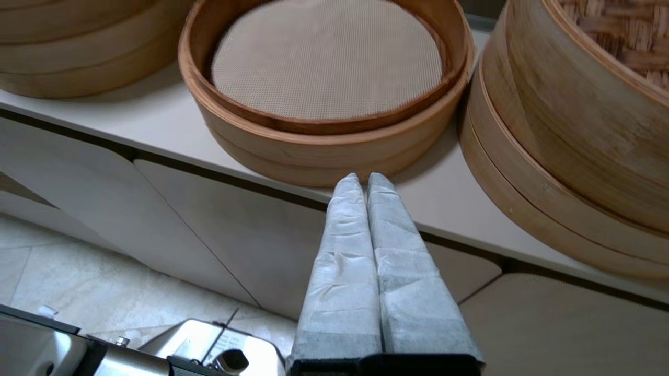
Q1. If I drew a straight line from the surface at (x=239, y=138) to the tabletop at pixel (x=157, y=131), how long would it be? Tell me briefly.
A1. About 4.9 inches.

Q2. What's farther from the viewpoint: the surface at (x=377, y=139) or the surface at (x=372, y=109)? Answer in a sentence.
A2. The farther one is the surface at (x=372, y=109).

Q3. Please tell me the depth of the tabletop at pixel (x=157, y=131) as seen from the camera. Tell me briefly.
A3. Estimated at 13.8 inches.

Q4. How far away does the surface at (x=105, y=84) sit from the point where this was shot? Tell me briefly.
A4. Roughly 14.7 inches from the viewpoint.

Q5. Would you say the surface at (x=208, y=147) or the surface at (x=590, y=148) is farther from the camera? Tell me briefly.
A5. the surface at (x=208, y=147)

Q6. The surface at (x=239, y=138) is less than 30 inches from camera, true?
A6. Yes.

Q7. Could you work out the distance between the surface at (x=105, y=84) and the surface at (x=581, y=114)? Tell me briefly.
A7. ~17.6 inches

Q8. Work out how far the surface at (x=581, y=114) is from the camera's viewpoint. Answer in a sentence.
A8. The depth is 7.8 inches.

